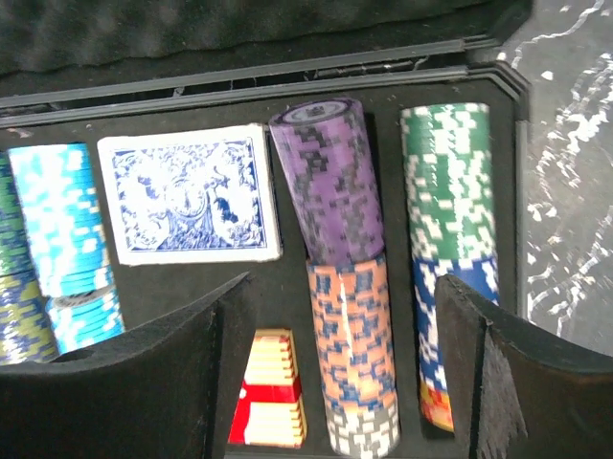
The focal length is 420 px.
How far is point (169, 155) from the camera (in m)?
0.204
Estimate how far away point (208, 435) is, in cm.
10.3
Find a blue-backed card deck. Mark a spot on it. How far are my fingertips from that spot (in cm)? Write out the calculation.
Where the fingertips would meet: pixel (344, 282), depth ~ 14.9 cm
Blue-backed card deck: pixel (187, 179), depth ~ 20.4 cm
Forward = object depth - fingertip depth = 20.4 - 14.9 = 5.5 cm
Right of the fingertips ~ -8.1 cm
Down from the fingertips ~ -4.5 cm
Distance = sqrt(forward**2 + right**2 + down**2) = sqrt(5.5**2 + (-8.1)**2 + (-4.5)**2) = 10.8 cm
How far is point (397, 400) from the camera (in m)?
0.219
